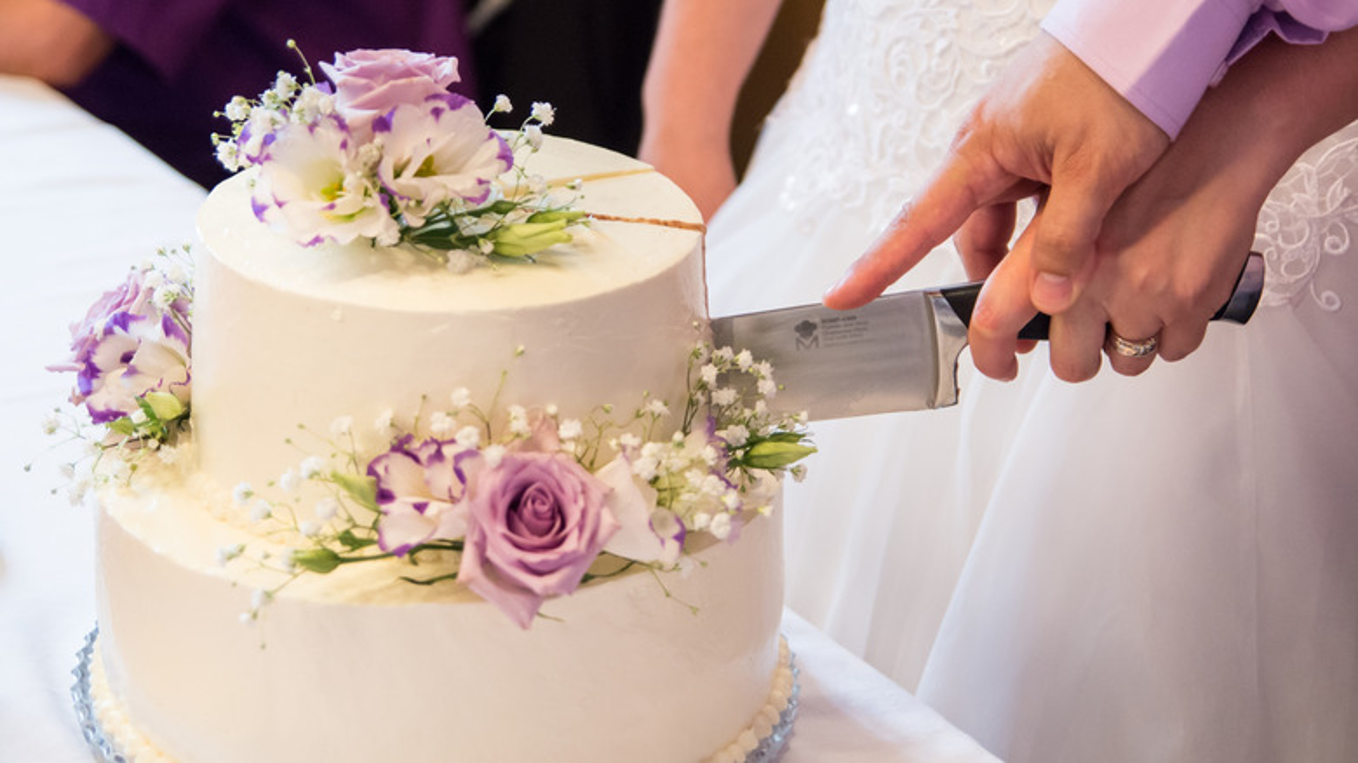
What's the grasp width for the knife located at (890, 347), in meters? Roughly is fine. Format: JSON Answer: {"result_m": 0.04}
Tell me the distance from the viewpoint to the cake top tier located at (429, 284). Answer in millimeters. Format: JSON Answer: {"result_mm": 680}
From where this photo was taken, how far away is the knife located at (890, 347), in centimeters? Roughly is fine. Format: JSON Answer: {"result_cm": 78}
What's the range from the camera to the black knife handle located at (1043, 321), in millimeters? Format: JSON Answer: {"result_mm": 792}
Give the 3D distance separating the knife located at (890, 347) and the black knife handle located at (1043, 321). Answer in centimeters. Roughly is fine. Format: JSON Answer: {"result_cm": 6}
